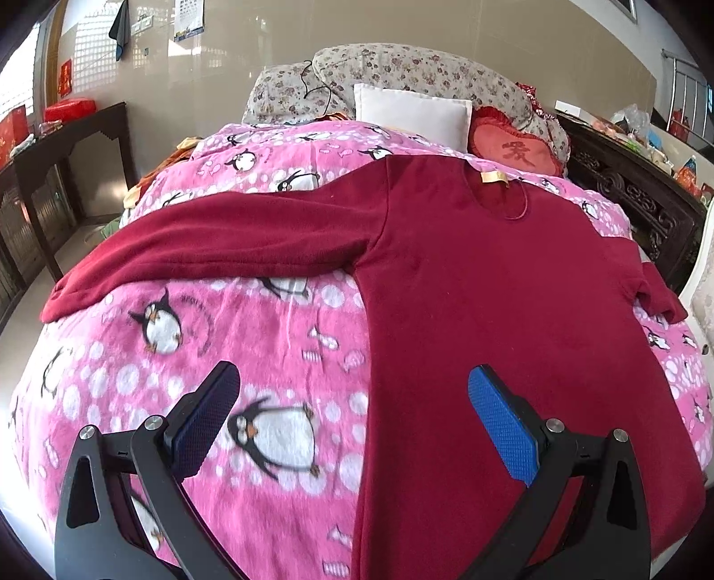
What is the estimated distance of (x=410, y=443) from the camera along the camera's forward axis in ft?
0.456

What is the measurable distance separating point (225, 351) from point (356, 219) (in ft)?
0.545

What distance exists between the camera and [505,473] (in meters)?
0.121

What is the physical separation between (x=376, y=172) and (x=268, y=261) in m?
0.178

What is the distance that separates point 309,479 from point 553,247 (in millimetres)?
342

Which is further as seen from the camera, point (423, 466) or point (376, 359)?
point (376, 359)

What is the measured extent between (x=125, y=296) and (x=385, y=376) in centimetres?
20.9

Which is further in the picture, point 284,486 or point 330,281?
point 330,281

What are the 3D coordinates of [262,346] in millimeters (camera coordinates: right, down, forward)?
(-64, 38, 177)

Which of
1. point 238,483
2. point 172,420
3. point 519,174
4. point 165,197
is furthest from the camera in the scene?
point 519,174

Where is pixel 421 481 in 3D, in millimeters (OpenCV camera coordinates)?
(36, 106, 122)

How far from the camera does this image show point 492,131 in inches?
31.34

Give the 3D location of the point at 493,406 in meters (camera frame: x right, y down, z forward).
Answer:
(0.051, 0.043, 0.086)

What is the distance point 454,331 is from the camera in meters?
0.199

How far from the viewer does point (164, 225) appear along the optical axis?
0.214 metres

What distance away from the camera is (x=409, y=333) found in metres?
0.195

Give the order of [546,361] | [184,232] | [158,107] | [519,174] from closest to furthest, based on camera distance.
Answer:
[546,361], [184,232], [519,174], [158,107]

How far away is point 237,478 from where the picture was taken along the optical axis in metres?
0.111

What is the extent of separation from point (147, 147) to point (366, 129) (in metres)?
1.557

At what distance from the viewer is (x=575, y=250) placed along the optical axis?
269 mm

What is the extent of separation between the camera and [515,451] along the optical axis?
0.065 metres

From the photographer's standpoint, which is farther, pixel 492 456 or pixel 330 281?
pixel 330 281

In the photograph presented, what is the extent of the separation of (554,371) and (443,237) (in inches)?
6.60
